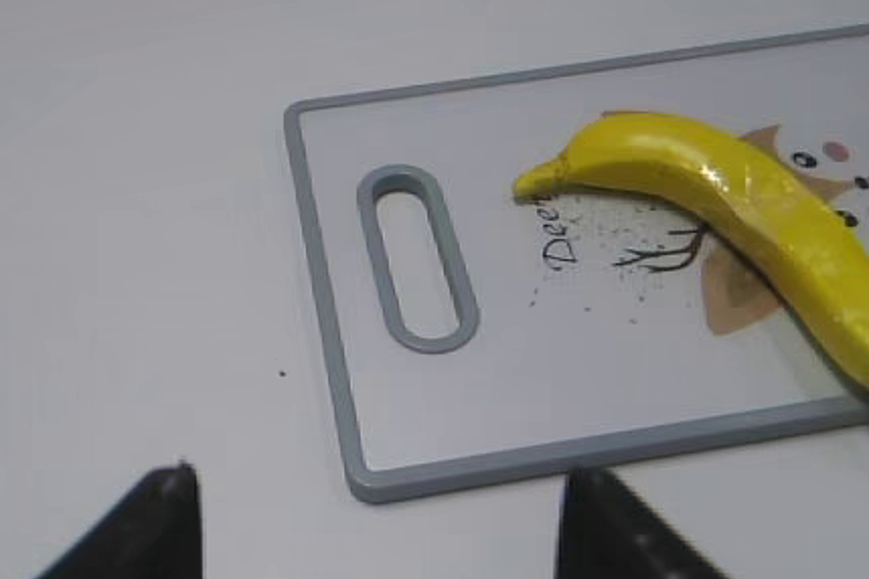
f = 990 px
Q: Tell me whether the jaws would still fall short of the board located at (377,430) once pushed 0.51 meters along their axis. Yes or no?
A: No
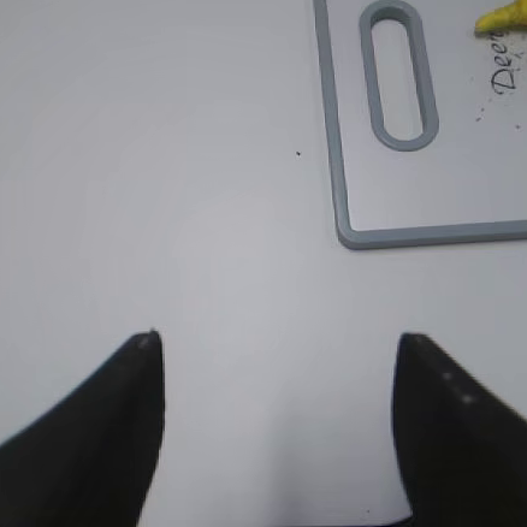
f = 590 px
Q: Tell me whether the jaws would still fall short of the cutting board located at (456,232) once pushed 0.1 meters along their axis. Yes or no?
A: Yes
